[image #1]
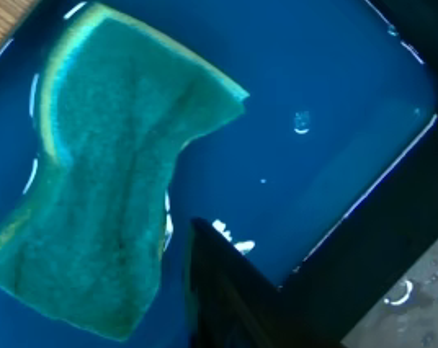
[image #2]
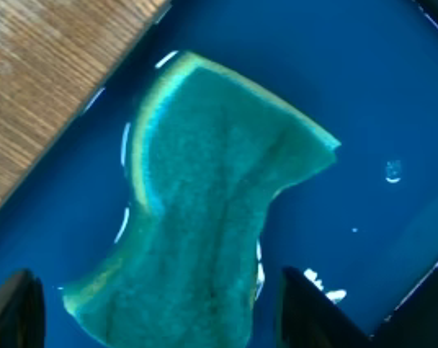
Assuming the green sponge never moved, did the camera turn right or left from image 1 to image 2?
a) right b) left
b
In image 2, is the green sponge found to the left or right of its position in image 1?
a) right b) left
a
